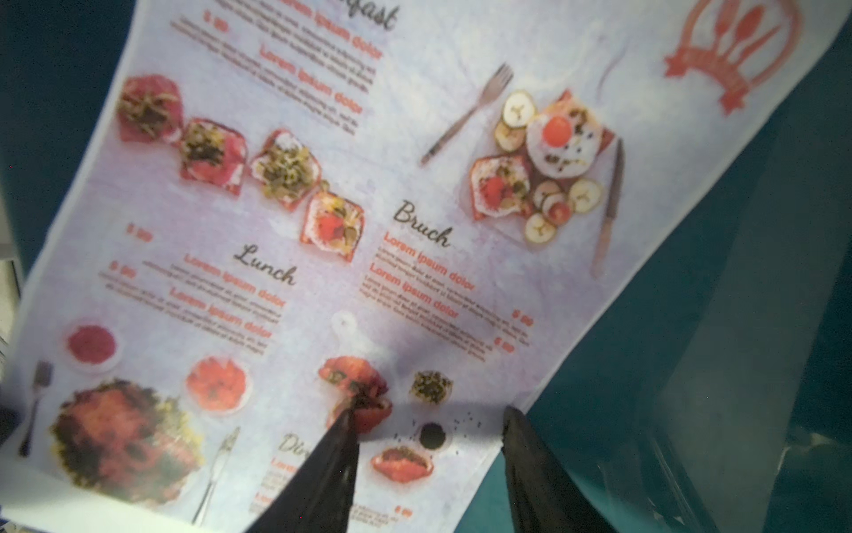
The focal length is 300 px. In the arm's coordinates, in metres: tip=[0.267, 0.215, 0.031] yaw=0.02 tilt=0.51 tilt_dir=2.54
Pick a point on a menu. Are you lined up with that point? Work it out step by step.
Menu: pixel (374, 195)
Spot straight below the gripper: (430, 429)
Offset right in the picture ≈ -0.011 m
Offset up in the picture ≈ 0.068 m
Picture right, in the arm's axes = (cos(yaw), sin(yaw)) = (cos(0.02), sin(0.02)) = (1.000, 0.020)
Picture up, in the arm's axes = (-sin(yaw), cos(yaw)) = (-0.020, 1.000)
Move = offset right × picture right + offset up × picture up = -0.011 × (1.000, 0.020) + 0.068 × (-0.020, 1.000) = (-0.012, 0.068) m
Target = tip + move = (0.267, 0.215) + (-0.012, 0.068) = (0.255, 0.283) m
Distance to move = √((-0.012)² + 0.068²) = 0.069 m
Lined up (within 0.02 m)? 0.069 ≥ 0.02, so no
